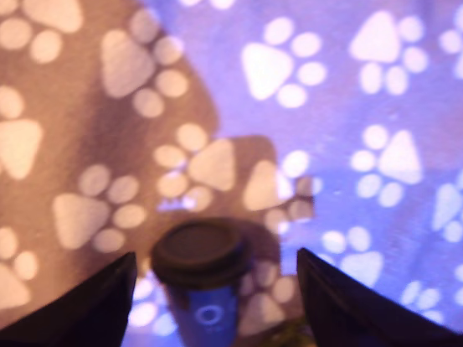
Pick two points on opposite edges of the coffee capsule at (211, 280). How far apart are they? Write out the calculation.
Real span ≈ 4.6 cm
Edge pixels: (186, 221), (236, 336)
Span in pixels = √((236 - 186)² + (336 - 221)²) = 125 px
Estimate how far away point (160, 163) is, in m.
0.142
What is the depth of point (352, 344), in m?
0.087
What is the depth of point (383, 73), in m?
0.152
